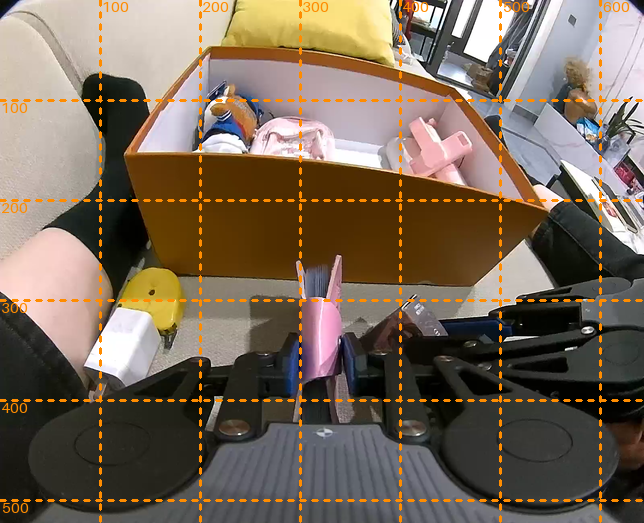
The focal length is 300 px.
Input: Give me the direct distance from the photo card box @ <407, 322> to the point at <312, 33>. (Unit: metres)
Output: Roughly 0.734 m
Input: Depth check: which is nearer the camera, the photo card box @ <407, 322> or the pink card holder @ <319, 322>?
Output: The pink card holder
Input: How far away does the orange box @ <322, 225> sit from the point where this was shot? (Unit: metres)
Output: Roughly 0.194 m
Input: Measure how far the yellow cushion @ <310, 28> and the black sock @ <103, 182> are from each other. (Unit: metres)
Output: Roughly 0.647 m
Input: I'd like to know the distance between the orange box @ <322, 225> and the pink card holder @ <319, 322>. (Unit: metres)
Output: Roughly 0.075 m
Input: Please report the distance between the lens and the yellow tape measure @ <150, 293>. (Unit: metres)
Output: Roughly 0.203 m
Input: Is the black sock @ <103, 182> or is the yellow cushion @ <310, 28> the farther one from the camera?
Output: The yellow cushion
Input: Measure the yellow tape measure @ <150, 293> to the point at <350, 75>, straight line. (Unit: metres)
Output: Roughly 0.302 m
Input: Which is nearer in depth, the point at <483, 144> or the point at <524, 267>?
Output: The point at <483, 144>
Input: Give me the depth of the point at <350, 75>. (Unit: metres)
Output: Roughly 0.291 m
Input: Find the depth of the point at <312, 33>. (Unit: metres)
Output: Roughly 0.576 m
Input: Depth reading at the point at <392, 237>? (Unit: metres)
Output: Roughly 0.208 m
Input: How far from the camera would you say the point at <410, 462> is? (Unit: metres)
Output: Roughly 0.049 m
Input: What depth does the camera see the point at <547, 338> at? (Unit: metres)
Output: Roughly 0.105 m
